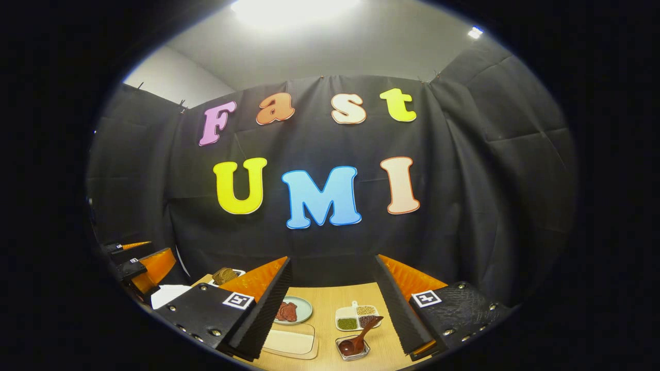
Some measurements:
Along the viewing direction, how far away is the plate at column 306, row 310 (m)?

0.472 m

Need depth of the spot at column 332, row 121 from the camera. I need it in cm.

79.8 cm

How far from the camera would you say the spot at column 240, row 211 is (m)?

0.744 m

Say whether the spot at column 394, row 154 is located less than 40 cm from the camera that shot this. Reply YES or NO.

NO

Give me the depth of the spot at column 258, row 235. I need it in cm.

74.7 cm

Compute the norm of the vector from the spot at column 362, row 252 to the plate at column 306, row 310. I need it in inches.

16.2 in

